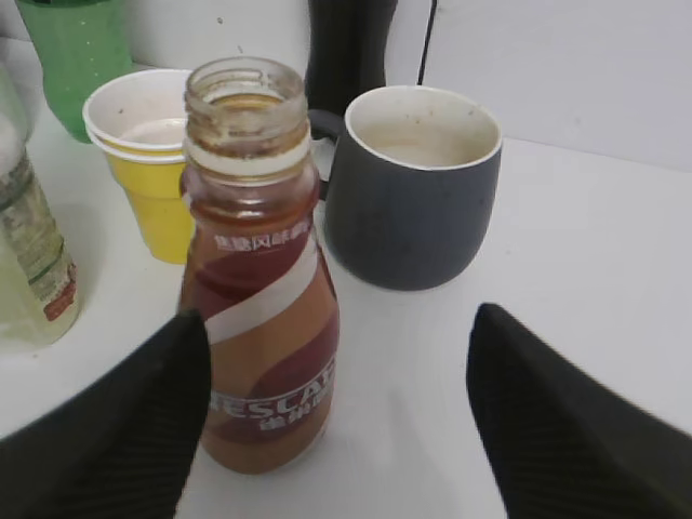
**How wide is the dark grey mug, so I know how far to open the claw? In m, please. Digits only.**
0.087

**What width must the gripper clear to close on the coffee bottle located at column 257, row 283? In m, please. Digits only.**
0.040

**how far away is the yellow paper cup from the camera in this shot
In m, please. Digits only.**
0.275

